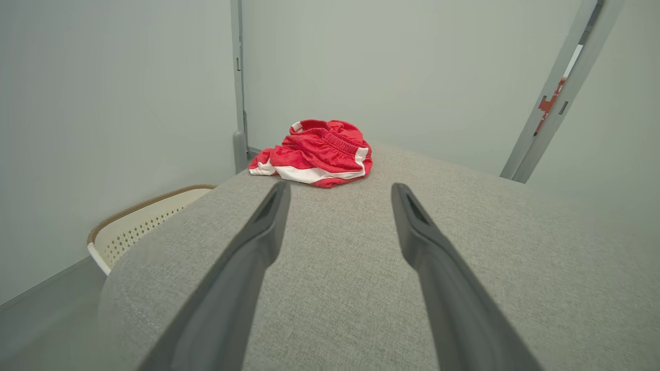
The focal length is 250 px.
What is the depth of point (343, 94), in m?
0.853
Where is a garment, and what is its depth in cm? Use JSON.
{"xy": [317, 153], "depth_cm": 38.1}
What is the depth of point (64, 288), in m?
0.507
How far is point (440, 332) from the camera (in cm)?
6.2
